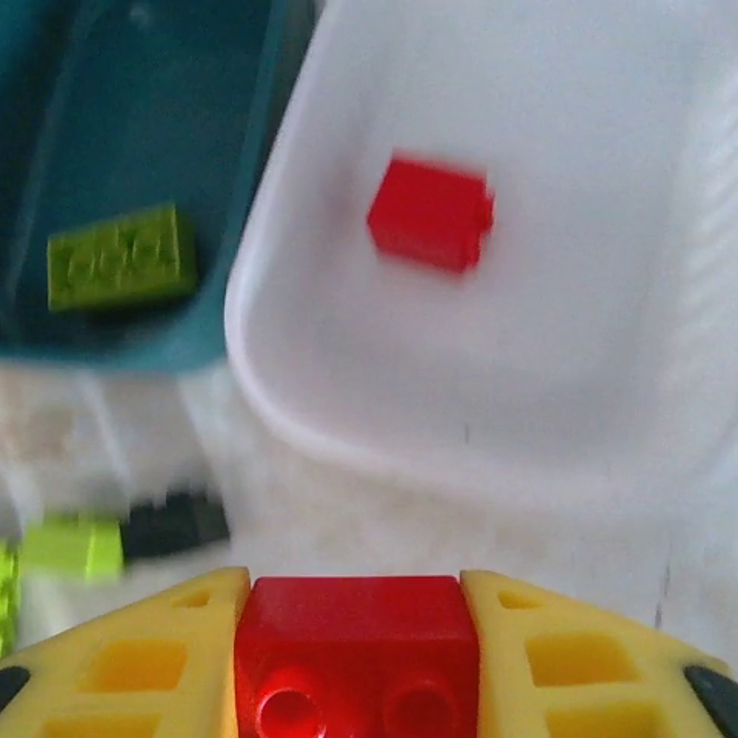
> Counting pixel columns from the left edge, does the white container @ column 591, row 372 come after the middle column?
Yes
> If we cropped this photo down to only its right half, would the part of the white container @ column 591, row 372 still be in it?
Yes
